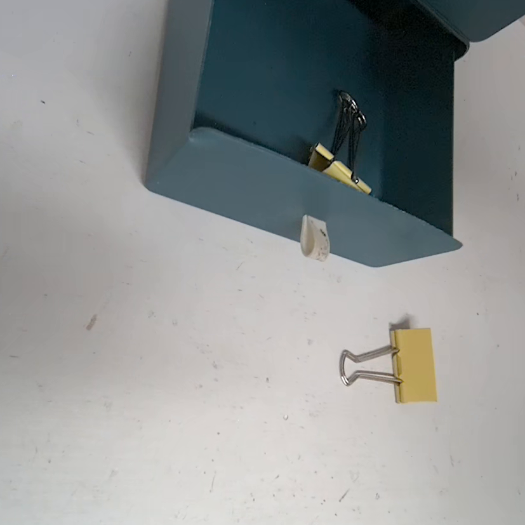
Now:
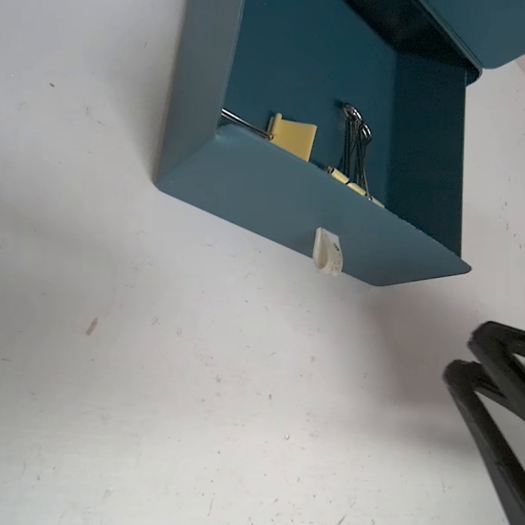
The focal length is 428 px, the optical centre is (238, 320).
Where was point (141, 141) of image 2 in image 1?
[130, 146]
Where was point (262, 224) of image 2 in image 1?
[251, 215]
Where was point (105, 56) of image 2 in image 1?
[92, 69]
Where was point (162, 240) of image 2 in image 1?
[154, 238]
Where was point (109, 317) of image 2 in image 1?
[107, 313]
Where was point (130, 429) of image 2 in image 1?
[132, 415]
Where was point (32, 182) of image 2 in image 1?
[29, 194]
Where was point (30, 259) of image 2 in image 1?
[31, 265]
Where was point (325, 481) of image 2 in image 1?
[326, 458]
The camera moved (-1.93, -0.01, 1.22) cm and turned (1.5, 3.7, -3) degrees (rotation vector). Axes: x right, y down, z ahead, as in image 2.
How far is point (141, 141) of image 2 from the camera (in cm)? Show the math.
In image 1: (130, 146)
Lens distortion: small, but non-square pixels can throw off triangulation
Depth by eye ≈ 21.5 cm
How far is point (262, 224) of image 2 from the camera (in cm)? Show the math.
In image 1: (251, 215)
Lens distortion: small, but non-square pixels can throw off triangulation
Depth by eye ≈ 23.8 cm
